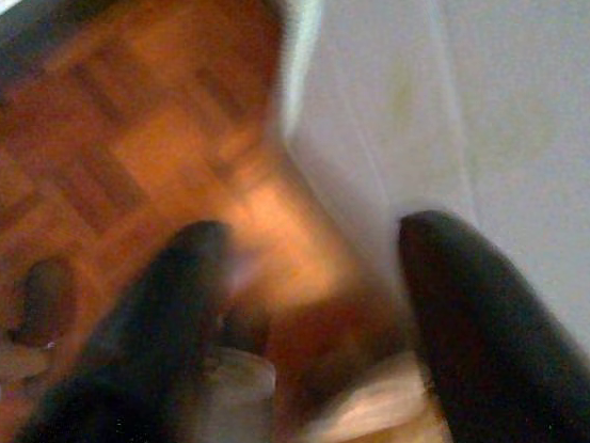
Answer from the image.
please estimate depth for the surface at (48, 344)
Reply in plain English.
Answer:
Estimated at 0.639 meters.
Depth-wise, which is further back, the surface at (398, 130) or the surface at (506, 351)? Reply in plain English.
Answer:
The surface at (398, 130) is deeper.
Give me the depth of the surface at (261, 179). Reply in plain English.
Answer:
Looks like 0.657 meters.
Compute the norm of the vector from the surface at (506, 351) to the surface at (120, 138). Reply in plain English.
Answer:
Close to 0.677 meters.
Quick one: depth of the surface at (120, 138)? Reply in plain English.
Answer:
It's about 0.652 meters away.
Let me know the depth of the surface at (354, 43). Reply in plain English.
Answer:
That's 0.269 meters.
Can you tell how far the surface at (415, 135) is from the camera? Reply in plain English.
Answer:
It's about 0.288 meters away.
